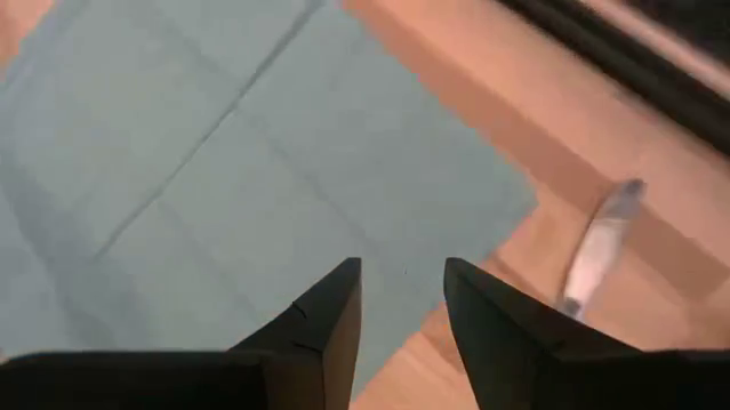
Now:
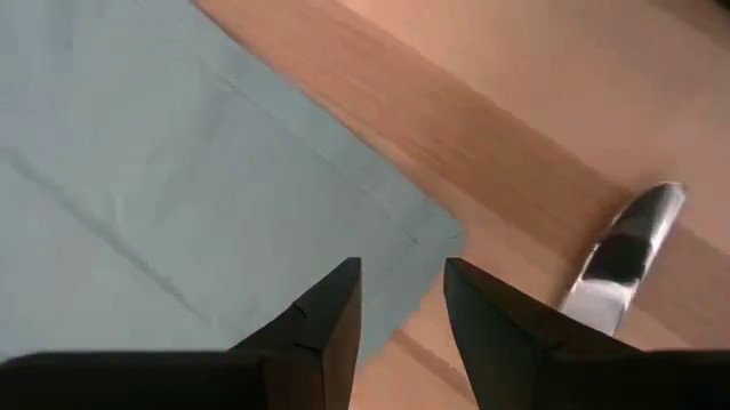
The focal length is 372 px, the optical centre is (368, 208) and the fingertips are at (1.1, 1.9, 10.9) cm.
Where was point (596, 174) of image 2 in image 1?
[596, 170]
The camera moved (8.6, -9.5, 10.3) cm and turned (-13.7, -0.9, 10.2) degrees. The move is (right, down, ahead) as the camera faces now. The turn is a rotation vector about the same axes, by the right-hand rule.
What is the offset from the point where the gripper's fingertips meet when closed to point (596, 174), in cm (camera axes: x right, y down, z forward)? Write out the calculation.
In image 1: (596, 170)
Lens distortion: small
Corrected for the turn = (596, 170) rotated by (13.7, 0.9, -10.2) degrees = (601, 31)
Disparity in y = 31 - 174 = -143 px
Pixels from centre = 31 - 208 = -177 px
Depth = (focal length × move down - pixels from centre × move ahead) / disparity = (372 × (-9.5) - (-177) × 10.3) / (-143) = (-3534 - (-1823.1)) / (-143) = -1710.9 / (-143) = 12.0 cm
Right of the camera = (x - centre x) × depth / focal length = (596 - 368) × 12.0 / 372 = 7.4 cm
Down from the camera = (y - centre y) × depth / focal length = (174 - 208) × 12.0 / 372 = -1.1 cm
Offset = (right, down, depth) - fingertips = (7.4, -1.1, 12.0) - (1.1, 1.9, 10.9) = (6.3, -3.0, 1.1) cm
Would closing now pinch that exact spot? no
